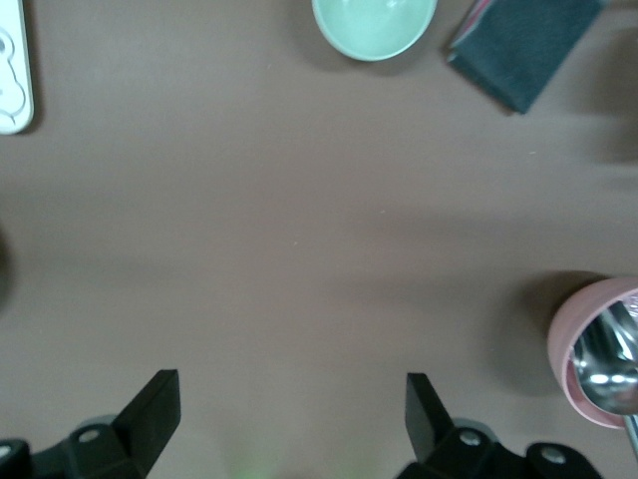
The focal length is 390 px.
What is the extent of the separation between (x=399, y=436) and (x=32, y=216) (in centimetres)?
59.8

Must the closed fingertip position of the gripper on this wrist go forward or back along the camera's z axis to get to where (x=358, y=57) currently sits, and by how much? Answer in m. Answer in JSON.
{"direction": "forward", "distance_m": 0.240}

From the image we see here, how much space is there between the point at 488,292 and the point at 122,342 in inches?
20.17

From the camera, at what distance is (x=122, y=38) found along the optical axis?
1.402 feet

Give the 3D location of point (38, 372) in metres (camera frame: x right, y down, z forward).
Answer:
(-0.406, 0.189, 0.548)

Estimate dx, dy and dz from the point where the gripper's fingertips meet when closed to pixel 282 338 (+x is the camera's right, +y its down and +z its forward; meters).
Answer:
(-0.043, 0.076, 0.375)

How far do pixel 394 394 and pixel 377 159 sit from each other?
0.343 meters

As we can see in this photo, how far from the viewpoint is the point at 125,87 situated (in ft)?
1.449

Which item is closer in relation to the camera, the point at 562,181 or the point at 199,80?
the point at 199,80

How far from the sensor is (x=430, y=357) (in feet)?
1.808

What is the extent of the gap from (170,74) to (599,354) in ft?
2.052

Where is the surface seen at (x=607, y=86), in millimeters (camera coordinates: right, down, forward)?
(337, -182, 450)

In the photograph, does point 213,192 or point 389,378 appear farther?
point 389,378

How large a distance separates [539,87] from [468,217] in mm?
166

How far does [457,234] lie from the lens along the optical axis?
0.498m

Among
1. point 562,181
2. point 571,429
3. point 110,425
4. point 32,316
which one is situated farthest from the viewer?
point 571,429

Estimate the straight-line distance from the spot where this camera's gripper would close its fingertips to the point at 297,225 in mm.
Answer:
338

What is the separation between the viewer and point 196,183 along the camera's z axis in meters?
0.474

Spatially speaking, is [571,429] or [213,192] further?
[571,429]

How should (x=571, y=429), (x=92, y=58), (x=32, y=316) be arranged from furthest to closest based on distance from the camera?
1. (x=571, y=429)
2. (x=32, y=316)
3. (x=92, y=58)

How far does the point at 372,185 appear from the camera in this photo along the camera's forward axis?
0.479 meters

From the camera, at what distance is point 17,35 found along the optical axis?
0.419 m

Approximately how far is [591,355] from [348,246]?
1.114 feet

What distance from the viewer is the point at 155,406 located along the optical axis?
0.128 meters

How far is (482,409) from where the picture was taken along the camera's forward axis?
1.897ft

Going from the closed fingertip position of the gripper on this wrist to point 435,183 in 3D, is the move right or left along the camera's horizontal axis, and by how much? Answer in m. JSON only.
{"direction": "right", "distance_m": 0.152}

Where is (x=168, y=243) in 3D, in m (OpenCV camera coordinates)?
(-0.197, 0.004, 0.496)
